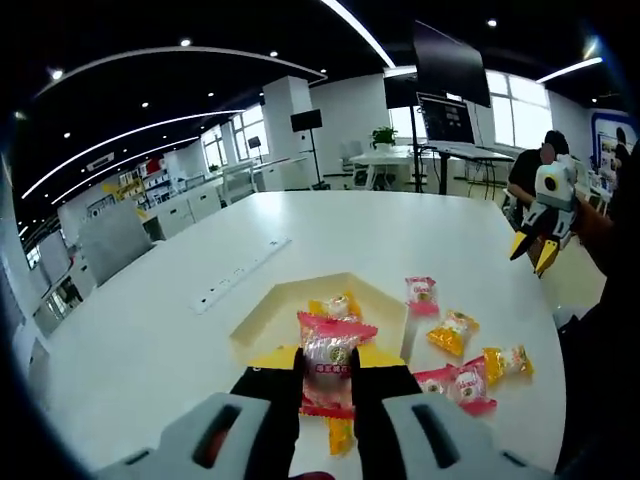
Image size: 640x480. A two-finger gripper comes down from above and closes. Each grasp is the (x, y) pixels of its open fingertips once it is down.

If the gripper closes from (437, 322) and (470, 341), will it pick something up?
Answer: Yes

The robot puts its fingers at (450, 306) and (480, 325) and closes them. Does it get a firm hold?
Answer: No

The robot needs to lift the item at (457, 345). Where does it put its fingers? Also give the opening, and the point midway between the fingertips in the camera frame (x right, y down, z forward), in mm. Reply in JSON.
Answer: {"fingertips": [[435, 320], [473, 342]], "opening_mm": 61, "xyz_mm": [158, 109, 210]}

